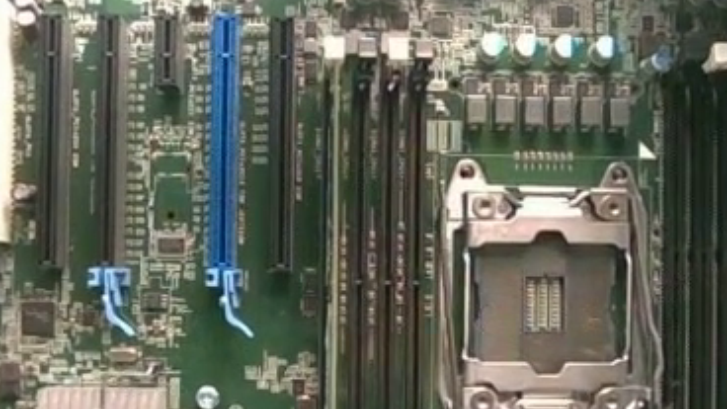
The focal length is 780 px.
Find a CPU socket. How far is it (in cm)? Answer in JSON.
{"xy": [544, 309], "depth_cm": 28.3}
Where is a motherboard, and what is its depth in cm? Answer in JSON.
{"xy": [324, 206], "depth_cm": 28.3}
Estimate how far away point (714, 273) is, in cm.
28.6
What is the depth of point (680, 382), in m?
0.28
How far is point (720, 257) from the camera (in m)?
0.28
